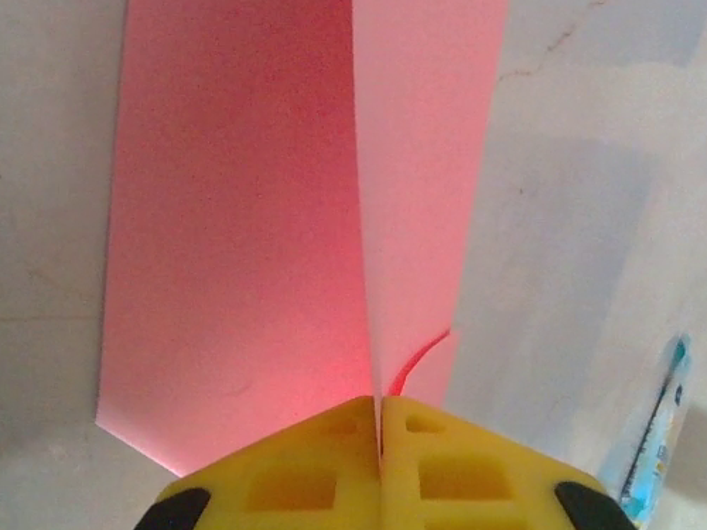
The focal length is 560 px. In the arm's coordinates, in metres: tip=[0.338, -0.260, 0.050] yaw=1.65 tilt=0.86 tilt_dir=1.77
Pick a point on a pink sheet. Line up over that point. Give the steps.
Pink sheet: at (238, 332)
Where the gripper would land: (273, 362)
Error right in the image ≈ -0.007 m
Error up in the image ≈ 0.010 m
Image right, in the arm's axes = (cos(yaw), sin(yaw)) = (cos(1.65), sin(1.65)) = (-0.079, 0.997)
Image up, in the arm's axes = (-sin(yaw), cos(yaw)) = (-0.997, -0.079)
Move = error right × image right + error up × image up = -0.007 × (-0.079, 0.997) + 0.010 × (-0.997, -0.079) = (-0.009, -0.008) m
Goal = tip + move = (0.338, -0.260) + (-0.009, -0.008) = (0.329, -0.268) m
Length of the move = √((-0.009)² + (-0.008)²) = 0.012 m
Lined up before the move (within 0.02 m)? 0.012 < 0.02, so yes
